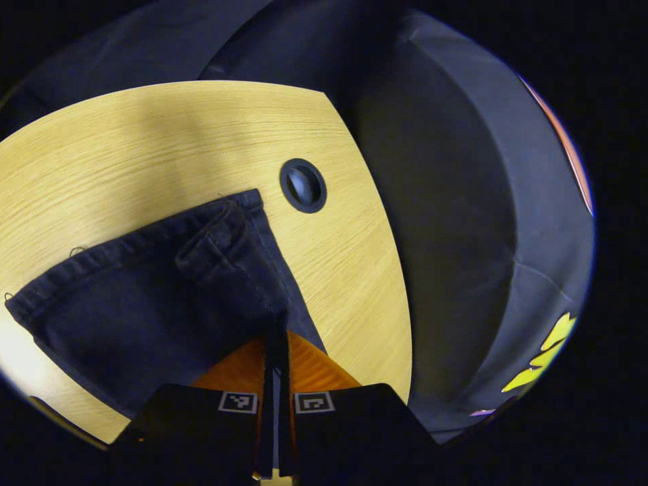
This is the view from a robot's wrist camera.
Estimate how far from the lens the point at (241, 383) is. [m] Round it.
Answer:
Roughly 0.07m from the viewpoint.
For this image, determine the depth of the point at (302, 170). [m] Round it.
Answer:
Roughly 0.20m from the viewpoint.
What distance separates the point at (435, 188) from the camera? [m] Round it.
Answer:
0.25m from the camera.
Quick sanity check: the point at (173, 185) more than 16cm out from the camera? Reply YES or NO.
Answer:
NO
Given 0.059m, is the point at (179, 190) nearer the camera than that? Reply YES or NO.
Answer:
NO
